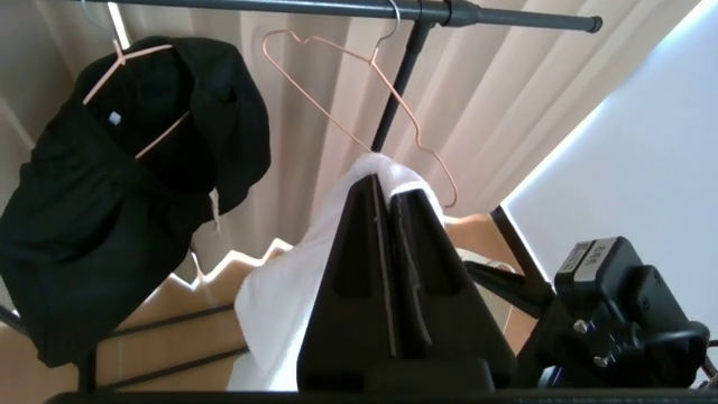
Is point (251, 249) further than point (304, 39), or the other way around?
point (251, 249)

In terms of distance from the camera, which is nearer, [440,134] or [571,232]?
[440,134]

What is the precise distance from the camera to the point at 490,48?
3.013 feet

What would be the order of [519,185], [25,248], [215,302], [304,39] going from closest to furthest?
[25,248], [304,39], [215,302], [519,185]

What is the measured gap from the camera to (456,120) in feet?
3.672

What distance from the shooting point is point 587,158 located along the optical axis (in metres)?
1.344

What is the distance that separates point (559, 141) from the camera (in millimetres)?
1420

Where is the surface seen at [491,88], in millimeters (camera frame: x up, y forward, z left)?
(331, 1043, -380)

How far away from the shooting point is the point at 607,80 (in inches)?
46.01

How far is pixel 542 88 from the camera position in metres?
1.109

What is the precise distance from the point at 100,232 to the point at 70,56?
0.342 metres

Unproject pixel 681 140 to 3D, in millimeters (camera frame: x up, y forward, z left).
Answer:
(187, 1071, -946)

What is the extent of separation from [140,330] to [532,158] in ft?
5.225

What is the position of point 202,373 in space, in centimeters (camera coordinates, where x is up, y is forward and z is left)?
(-56.8, 122.9, 52.5)

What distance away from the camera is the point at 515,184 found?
1643 millimetres

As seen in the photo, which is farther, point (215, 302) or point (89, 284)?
point (215, 302)

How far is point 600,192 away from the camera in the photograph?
131.6cm

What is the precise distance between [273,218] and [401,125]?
1.819ft

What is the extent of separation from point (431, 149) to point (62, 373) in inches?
53.99

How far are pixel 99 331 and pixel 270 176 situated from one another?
1.962 feet

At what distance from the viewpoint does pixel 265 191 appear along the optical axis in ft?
3.692

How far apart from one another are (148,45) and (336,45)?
38.8 centimetres

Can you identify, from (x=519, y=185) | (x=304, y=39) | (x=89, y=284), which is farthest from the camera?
(x=519, y=185)
